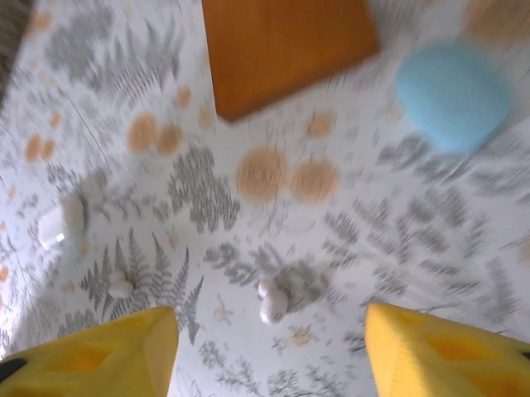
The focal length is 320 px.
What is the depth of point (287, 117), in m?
0.231
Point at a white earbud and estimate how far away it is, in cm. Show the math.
Pixel: (272, 302)
Edge pixels: (271, 277), (275, 323)
Size in pixels = √((275 - 271)² + (323 - 277)²) = 46 px
Real size ≈ 2.9 cm
Depth = focal length · real size / size in pixels = 320 · 2.9 / 46 = 20.2 cm
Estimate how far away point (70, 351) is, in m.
0.069
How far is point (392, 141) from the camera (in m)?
0.191
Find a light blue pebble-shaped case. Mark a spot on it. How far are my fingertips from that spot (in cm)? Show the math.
Where the fingertips would meet: at (271, 321), depth ≈ 9.3 cm
Light blue pebble-shaped case: at (451, 95), depth ≈ 15.5 cm
Forward = object depth - fingertip depth = 15.5 - 9.3 = 6.2 cm
Right of the fingertips ≈ 8.8 cm
Down from the fingertips ≈ -8.5 cm
Total distance = √(forward² + right² + down²) = √(6.2² + 8.8² + (-8.5)²) = 13.7 cm
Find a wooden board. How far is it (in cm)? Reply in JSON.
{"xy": [286, 45], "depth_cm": 22.2}
